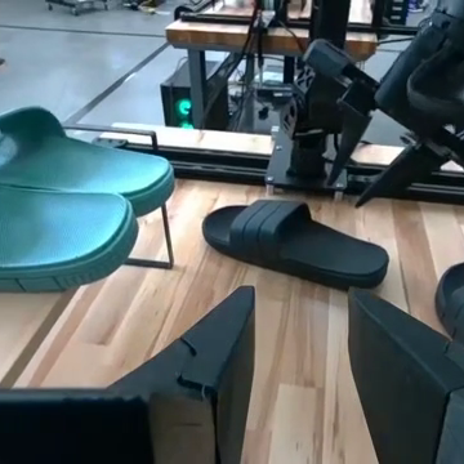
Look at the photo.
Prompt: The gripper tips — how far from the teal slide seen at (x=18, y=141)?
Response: roughly 0.395 m

